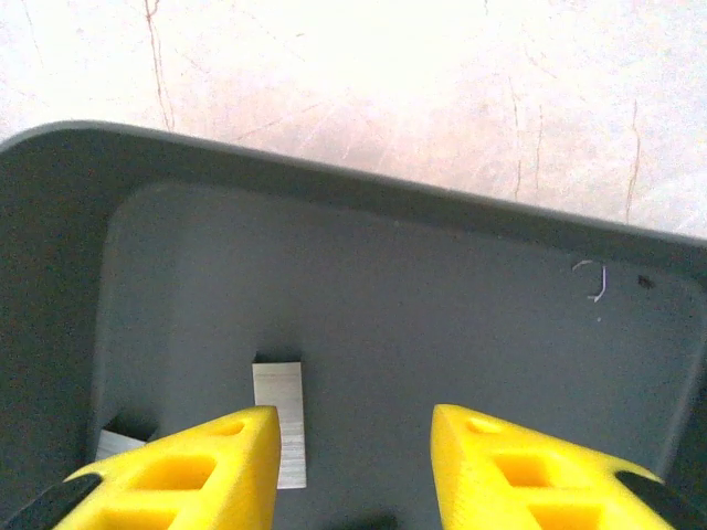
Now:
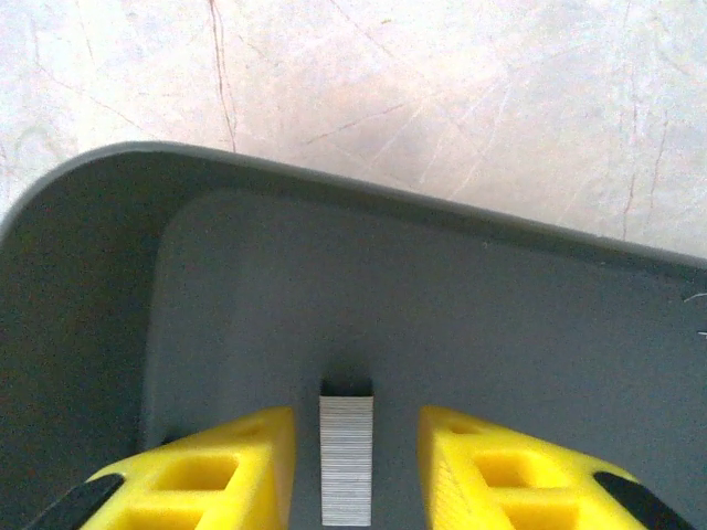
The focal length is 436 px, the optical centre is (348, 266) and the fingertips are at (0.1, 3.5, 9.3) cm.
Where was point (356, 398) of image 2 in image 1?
[284, 365]
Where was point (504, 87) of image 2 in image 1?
[403, 88]
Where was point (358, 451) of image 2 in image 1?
[290, 414]
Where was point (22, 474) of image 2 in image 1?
out of view
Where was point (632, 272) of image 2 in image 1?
[524, 243]
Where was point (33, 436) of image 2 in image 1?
out of view
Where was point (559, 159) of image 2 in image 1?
[455, 148]
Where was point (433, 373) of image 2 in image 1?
[358, 343]
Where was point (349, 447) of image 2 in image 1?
[281, 411]
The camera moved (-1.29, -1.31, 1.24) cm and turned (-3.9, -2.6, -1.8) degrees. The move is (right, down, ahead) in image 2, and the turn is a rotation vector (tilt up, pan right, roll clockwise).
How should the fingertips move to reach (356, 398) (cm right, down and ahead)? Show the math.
Match in image 1: (284, 365)
Lens distortion: small
Corrected for the turn = (284, 365) rotated by (3.9, 2.6, 1.8) degrees = (302, 332)
Disparity in y = 332 - 398 = -66 px
Pixels from centre = 332 - 266 = 66 px
Depth = (focal length * move down - pixels from centre * move ahead) / disparity = (436 * (-1.31) - 66 * 1.24) / (-66) = (-571.16 - 81.84) / (-66) = -653 / (-66) = 9.9 cm
Right of the camera = (x - centre x) * depth / focal length = (356 - 348) * 9.9 / 436 = 0.2 cm
Down from the camera = (y - centre y) * depth / focal length = (398 - 266) * 9.9 / 436 = 3.0 cm
Offset = (right, down, depth) - fingertips = (0.2, 3.0, 9.9) - (0.1, 3.5, 9.3) = (0.1, -0.5, 0.6) cm
Between the fingers? maybe
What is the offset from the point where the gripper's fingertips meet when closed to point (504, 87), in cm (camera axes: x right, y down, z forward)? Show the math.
Match in image 1: (403, 88)
Lens distortion: small
Corrected for the turn = (403, 88) rotated by (3.9, 2.6, 1.8) degrees = (432, 53)
Disparity in x = 432 - 504 = -72 px
Pixels from centre = 432 - 348 = 84 px
Depth = (focal length * move right - pixels from centre * move ahead) / disparity = (436 * (-1.29) - 84 * 1.24) / (-72) = (-562.44 - 104.16) / (-72) = -666.6 / (-72) = 9.3 cm
Right of the camera = (x - centre x) * depth / focal length = (504 - 348) * 9.3 / 436 = 3.3 cm
Down from the camera = (y - centre y) * depth / focal length = (87 - 266) * 9.3 / 436 = -3.8 cm
Offset = (right, down, depth) - fingertips = (3.3, -3.8, 9.3) - (0.1, 3.5, 9.3) = (3.2, -7.3, 0.0) cm
Between the fingers? no
